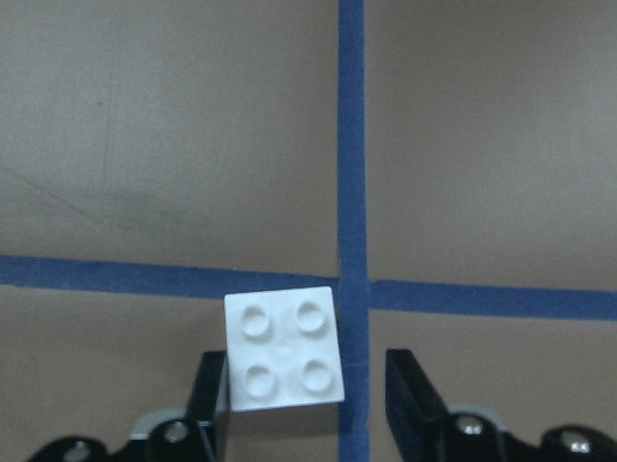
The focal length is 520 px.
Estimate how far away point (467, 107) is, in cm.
19.8
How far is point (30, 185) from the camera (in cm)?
18.0
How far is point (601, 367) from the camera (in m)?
0.171
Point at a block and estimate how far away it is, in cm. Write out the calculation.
Location: (281, 332)
Opposite edges: (278, 291), (288, 406)
Size in pixels = √((288 − 278)² + (406 − 291)²) = 115 px
True size ≈ 3.2 cm
Distance = focal length × true size ÷ size in pixels = 520 × 3.2 ÷ 115 = 14.5 cm
